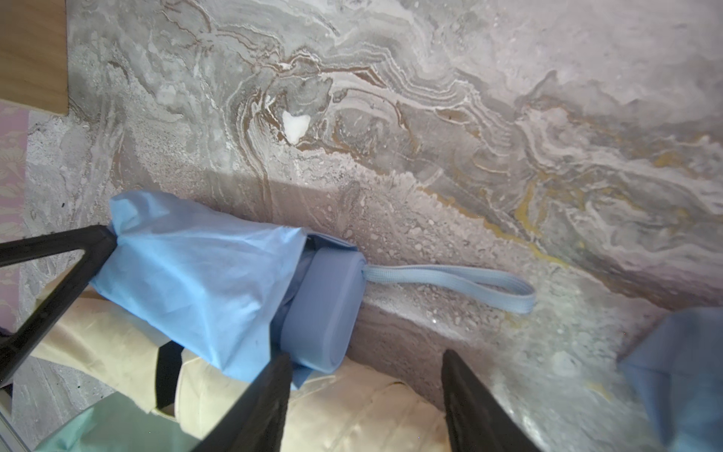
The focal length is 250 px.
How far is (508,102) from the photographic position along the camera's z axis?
0.115m

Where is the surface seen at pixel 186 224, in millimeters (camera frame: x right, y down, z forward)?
(-97, 1, 141)

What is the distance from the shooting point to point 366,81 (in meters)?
0.140

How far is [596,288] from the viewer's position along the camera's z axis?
0.341 feet

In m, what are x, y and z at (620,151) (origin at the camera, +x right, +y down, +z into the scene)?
(0.103, -0.026, 0.101)

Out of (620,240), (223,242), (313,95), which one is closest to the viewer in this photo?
(620,240)

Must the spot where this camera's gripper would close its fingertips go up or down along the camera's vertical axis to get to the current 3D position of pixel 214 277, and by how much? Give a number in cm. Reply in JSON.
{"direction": "up", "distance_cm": 2.6}

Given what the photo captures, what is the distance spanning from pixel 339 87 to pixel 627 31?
12.6cm

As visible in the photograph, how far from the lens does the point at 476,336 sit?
121 millimetres

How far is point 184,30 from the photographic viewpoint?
0.194 metres

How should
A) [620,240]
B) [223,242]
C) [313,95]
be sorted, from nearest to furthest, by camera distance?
[620,240] < [223,242] < [313,95]

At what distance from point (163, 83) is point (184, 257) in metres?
0.160

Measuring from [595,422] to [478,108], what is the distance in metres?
0.135

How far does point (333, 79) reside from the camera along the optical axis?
0.483ft

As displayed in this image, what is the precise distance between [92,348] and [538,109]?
10.66 inches

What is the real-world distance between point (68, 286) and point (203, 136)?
4.47 inches

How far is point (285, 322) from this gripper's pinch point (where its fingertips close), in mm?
41

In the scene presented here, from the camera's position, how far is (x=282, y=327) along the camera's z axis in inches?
4.52

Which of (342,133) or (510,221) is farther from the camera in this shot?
(342,133)

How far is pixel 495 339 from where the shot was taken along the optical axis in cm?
11.8

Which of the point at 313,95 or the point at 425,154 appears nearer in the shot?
the point at 425,154

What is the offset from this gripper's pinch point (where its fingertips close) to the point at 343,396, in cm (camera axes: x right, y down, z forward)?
(-0.8, 1.8, 1.1)

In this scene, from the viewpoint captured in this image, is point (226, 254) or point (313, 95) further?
point (313, 95)

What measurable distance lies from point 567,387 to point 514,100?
0.390 ft

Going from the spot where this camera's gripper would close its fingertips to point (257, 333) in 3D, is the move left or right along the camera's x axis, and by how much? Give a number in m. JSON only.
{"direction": "left", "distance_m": 0.045}

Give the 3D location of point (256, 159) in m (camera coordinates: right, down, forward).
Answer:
(-0.070, -0.039, 0.170)

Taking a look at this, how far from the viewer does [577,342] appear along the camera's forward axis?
0.107 metres
